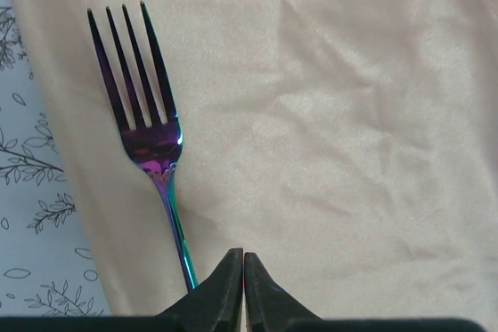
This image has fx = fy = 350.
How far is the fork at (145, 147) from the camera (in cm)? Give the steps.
Actual span ≈ 2.6 cm
Endpoints: (126, 153), (182, 137)
Span in the image = √((182 - 126)² + (153 - 137)²) = 58 px
Depth = focal length × actual span / span in the image = 350 × 2.6 / 58 = 15.7 cm
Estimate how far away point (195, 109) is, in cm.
16.0
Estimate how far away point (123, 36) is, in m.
0.145
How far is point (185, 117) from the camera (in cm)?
16.0
